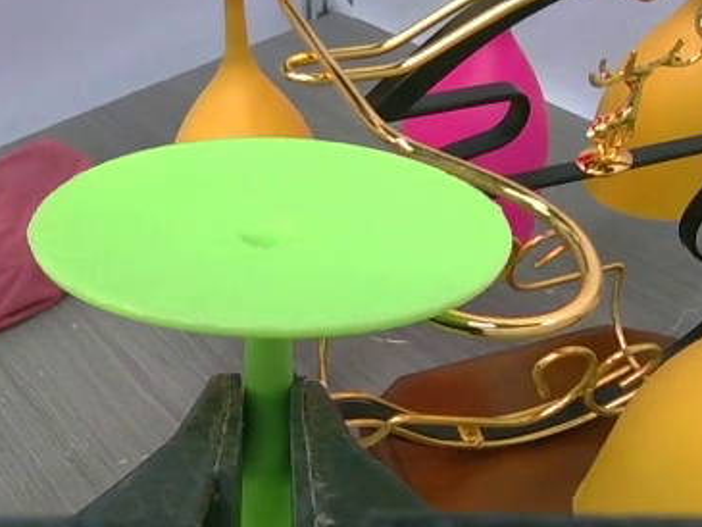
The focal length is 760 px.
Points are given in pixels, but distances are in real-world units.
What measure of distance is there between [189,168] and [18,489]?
13.94 inches

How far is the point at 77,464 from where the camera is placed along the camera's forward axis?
1.416 feet

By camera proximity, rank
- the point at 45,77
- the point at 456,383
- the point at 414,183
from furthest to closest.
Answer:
the point at 45,77 > the point at 456,383 > the point at 414,183

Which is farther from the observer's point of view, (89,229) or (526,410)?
(526,410)

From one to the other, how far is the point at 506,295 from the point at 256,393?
43.7cm

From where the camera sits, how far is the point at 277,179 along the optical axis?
14.0 centimetres

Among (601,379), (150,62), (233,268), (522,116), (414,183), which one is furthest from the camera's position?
(150,62)

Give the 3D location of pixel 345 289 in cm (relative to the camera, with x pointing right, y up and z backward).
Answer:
(-0.1, -0.4, -10.6)

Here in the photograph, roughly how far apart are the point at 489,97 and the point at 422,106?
0.025 m

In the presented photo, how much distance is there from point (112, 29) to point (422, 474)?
0.595m

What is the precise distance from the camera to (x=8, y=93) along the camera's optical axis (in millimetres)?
738

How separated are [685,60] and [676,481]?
148 mm

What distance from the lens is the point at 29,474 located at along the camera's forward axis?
425 millimetres

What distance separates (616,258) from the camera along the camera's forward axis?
57.5 cm

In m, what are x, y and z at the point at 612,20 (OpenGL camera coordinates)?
(0.225, 0.210, -0.688)

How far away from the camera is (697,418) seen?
0.233 metres

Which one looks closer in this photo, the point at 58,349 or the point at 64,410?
the point at 64,410

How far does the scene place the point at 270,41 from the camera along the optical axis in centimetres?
86.6

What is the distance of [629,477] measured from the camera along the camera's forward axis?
0.253 m

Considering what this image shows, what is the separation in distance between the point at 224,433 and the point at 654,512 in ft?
0.605

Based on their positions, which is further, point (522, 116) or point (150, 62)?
point (150, 62)

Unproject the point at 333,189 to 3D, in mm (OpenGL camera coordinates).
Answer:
(-3, 13, -137)

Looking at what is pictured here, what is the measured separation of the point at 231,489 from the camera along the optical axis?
91 mm
